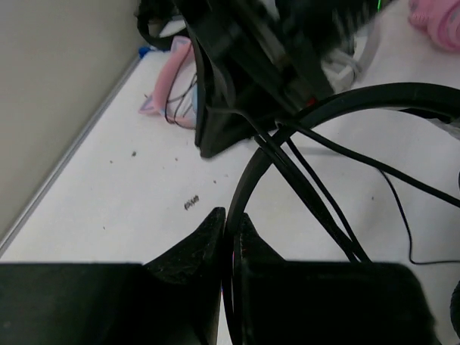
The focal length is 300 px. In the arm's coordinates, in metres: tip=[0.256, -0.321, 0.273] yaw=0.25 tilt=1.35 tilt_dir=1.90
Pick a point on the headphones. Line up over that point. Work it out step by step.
Headphones: pixel (452, 23)
Going straight down, the gripper lands at: (303, 285)
Offset right in the picture ~ 0.222 m
Offset up in the picture ~ 0.297 m
Picture right, in the arm's axes = (cos(yaw), sin(yaw)) = (cos(0.25), sin(0.25)) = (0.969, 0.247)
Picture up, in the arm's axes = (-sin(yaw), cos(yaw)) = (-0.247, 0.969)
Move = offset right * picture right + offset up * picture up = 0.222 * (0.969, 0.247) + 0.297 * (-0.247, 0.969) = (0.142, 0.343) m
Target = tip + move = (0.256, -0.321) + (0.142, 0.343) = (0.398, 0.022) m
Distance to move = sqrt(0.142**2 + 0.343**2) = 0.371 m
Lined up before the move (within 0.02 m)? 0.371 >= 0.02, so no
